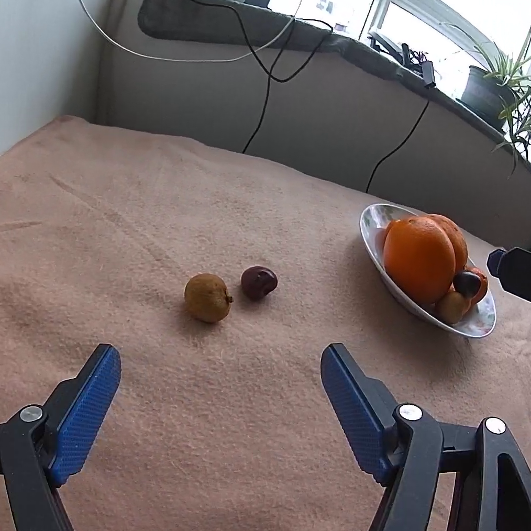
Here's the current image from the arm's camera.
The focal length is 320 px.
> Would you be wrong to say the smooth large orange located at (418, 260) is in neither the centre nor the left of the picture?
no
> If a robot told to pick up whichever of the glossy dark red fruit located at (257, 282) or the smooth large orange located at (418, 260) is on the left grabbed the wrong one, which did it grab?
the smooth large orange
